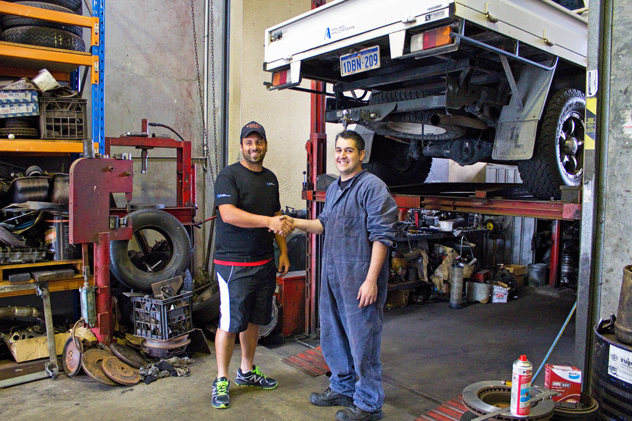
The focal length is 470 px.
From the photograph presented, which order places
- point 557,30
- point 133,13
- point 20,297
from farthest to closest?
point 133,13 → point 20,297 → point 557,30

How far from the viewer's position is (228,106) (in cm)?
624

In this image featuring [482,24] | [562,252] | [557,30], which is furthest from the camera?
[562,252]

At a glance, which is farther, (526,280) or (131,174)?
(526,280)

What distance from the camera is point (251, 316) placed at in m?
3.25

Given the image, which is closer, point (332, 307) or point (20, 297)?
point (332, 307)

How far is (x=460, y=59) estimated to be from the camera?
10.9ft

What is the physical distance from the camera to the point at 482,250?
776 cm

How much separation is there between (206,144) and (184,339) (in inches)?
123

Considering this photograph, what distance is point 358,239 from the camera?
2.81m

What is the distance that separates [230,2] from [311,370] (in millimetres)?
4805

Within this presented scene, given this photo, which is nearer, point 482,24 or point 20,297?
point 482,24

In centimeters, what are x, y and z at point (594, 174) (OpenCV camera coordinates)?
(139, -18, 235)

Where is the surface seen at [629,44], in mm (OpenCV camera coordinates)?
(1503, -796, 2248)

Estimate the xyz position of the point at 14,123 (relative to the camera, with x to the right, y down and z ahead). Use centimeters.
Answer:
(-253, -73, 394)

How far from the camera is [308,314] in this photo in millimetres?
4852

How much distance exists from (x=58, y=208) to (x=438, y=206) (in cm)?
311

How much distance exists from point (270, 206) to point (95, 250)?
5.06ft

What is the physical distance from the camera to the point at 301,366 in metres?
3.88

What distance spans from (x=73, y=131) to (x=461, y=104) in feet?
10.8

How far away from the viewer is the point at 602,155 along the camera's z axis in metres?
2.35

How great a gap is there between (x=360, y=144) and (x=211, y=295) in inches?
107

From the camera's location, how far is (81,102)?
4160 mm
